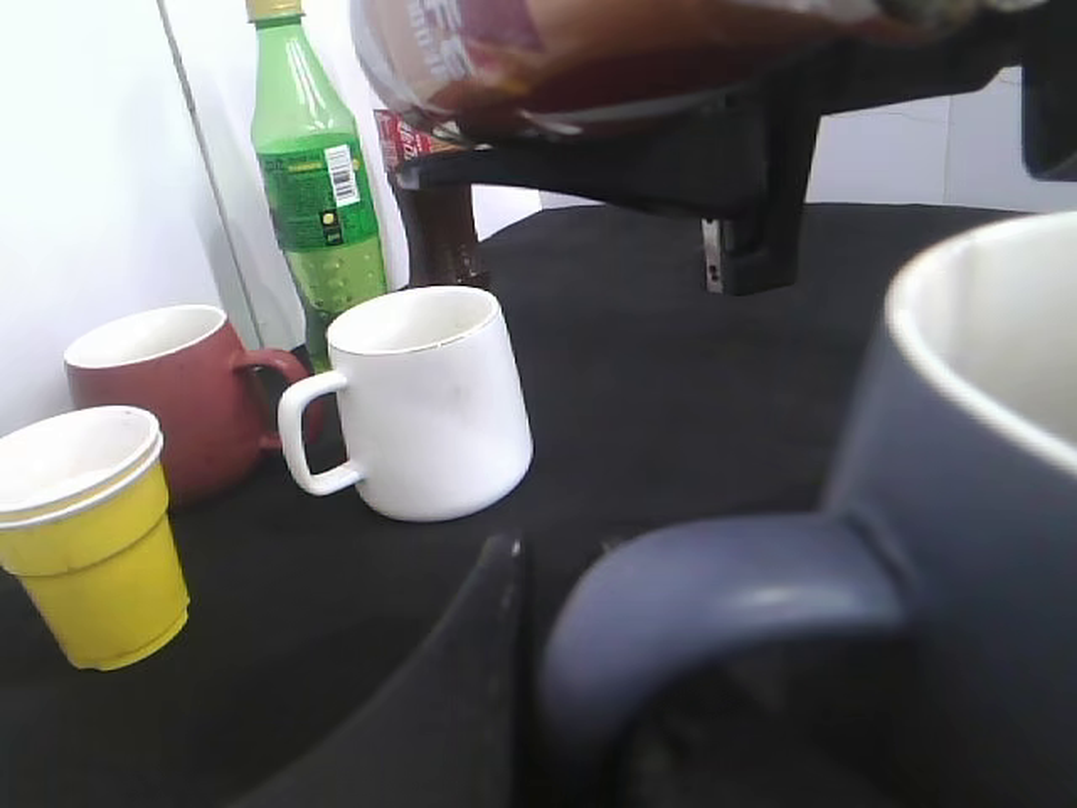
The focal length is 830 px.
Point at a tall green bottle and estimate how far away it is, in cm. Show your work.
Position in the image: (310, 177)
Opposite edges: (264, 190), (364, 166)
Span in pixels = √((364 − 264)² + (190 − 166)²) = 103 px
Real span ≈ 5.9 cm
Depth = focal length × real span / span in pixels = 830 × 5.9 / 103 = 47.5 cm
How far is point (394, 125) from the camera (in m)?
0.567
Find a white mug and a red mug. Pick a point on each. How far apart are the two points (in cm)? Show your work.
White mug: pixel (423, 406), depth ≈ 36.2 cm
Red mug: pixel (177, 394), depth ≈ 40.0 cm
Offset in the image plane ≈ 12.3 cm
Depth offset = 40.0 − 36.2 = 3.8 cm
Straight-line distance = √(offset in the image plane² + depth offset²) = √(12.3² + 3.8²) = 12.9 cm
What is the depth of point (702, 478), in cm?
38.2
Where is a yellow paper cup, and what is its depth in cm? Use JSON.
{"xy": [93, 539], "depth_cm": 29.5}
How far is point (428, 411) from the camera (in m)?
0.363
